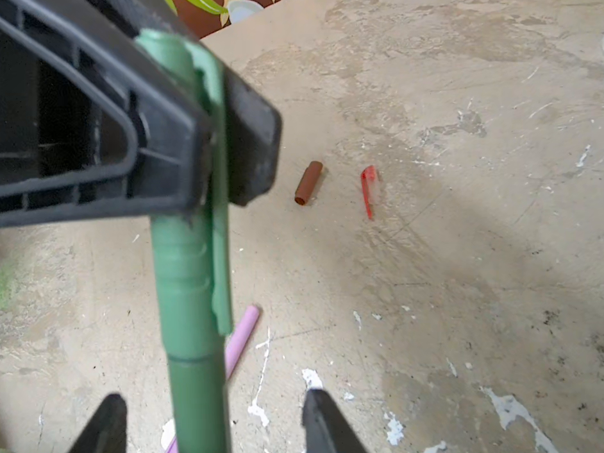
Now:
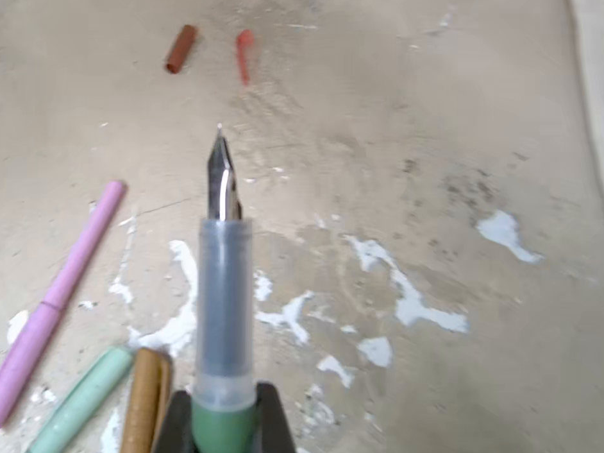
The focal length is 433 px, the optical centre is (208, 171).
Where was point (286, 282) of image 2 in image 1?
[419, 428]
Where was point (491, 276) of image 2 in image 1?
out of view
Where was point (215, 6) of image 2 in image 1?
[339, 142]
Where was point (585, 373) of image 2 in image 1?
out of view
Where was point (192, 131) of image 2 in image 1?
[321, 262]
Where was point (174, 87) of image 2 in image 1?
[303, 218]
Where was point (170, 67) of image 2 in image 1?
[299, 199]
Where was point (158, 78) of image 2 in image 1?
[289, 209]
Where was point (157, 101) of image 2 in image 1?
[288, 231]
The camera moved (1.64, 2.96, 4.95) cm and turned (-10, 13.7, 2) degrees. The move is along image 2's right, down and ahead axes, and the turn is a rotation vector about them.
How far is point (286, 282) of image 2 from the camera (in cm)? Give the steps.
Same point in image 1: (419, 428)
Lens distortion: small, but non-square pixels can throw off triangulation
Depth by eye ≈ 23.6 cm
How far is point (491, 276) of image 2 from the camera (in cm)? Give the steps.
Same point in image 1: out of view, so can't triangulate
Depth by eye ≈ 22.6 cm
